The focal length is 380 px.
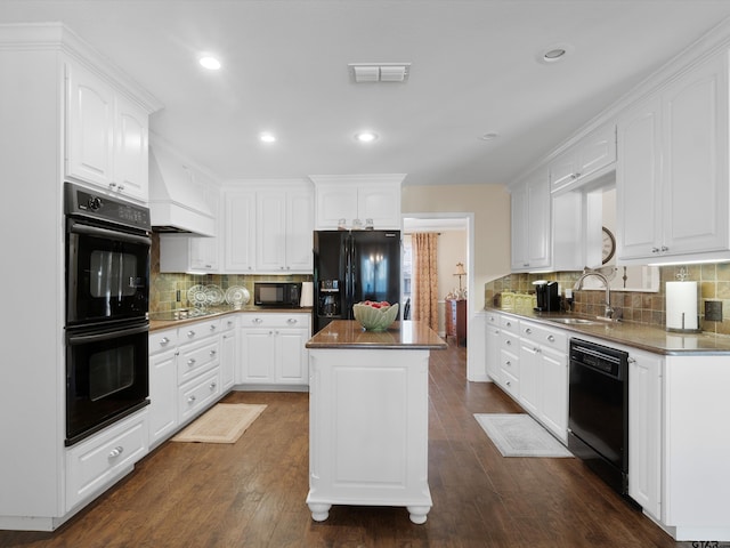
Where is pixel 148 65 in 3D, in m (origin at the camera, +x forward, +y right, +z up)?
(2.14, -1.21, 1.17)

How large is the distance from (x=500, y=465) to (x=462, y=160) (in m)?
2.74

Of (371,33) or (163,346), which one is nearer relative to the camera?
(371,33)

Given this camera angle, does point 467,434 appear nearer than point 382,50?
No

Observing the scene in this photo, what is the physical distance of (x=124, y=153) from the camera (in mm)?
2334

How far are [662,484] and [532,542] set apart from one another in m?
0.70

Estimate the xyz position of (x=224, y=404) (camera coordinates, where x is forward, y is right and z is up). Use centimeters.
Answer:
(388, -144, -133)

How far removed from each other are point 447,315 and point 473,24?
675cm

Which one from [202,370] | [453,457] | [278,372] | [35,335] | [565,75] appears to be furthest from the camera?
[278,372]

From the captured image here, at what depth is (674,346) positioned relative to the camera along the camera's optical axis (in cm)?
190

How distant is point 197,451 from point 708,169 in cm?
363

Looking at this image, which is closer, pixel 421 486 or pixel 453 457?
pixel 421 486

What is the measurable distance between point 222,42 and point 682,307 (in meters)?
3.07

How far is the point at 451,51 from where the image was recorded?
2.02 m

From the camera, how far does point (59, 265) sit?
1873mm

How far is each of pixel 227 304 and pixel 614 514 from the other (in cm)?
422

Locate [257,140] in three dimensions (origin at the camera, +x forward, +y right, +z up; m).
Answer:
(3.31, -0.94, 1.16)

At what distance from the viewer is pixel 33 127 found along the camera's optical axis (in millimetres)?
1883

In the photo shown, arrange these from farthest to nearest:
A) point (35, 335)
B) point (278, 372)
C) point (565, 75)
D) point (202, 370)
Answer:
point (278, 372) > point (202, 370) > point (565, 75) > point (35, 335)

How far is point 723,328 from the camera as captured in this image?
89.4 inches

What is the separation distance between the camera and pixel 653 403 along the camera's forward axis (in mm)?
1917

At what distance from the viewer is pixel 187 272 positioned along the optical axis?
12.9 feet

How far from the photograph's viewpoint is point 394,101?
2561mm
